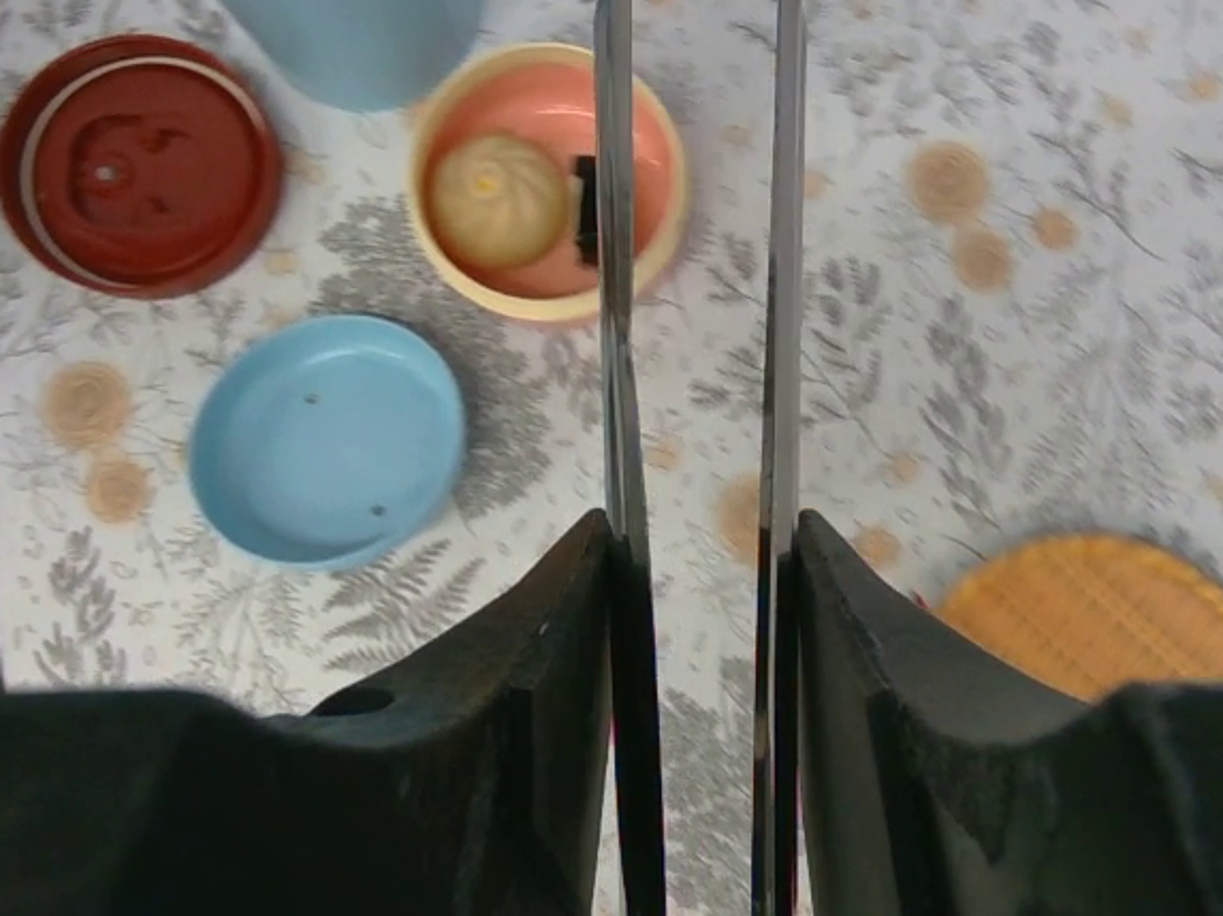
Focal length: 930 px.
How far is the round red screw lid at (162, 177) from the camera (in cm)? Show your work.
Physical size ≈ 12.2 cm
Edge pixels: (15, 104), (265, 229)
Apparent size = √((265 − 15)² + (229 − 104)²) = 280 px
Depth = focal length × physical size ÷ apparent size = 930 × 12.2 ÷ 280 = 40.5 cm
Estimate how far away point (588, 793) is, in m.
0.101
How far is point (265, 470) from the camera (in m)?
0.396
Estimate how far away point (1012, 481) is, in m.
0.425
